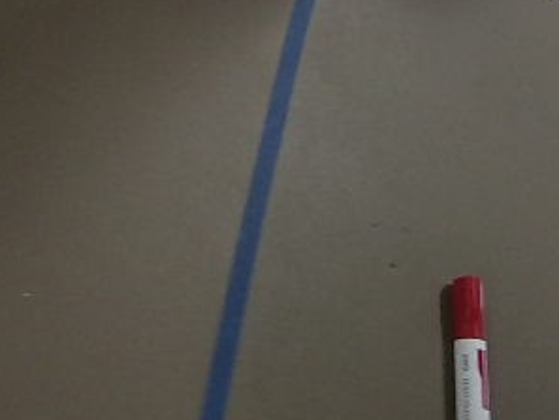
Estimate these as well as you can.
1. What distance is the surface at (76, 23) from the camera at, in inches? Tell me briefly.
Approximately 15in.
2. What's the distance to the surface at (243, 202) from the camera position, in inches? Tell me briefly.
Looks like 16in.
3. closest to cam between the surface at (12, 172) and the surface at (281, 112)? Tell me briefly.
Looks like the surface at (12, 172).
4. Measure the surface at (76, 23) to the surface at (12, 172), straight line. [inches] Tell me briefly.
Somewhere around 3in.
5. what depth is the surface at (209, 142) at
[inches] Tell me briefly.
Maybe 16in.
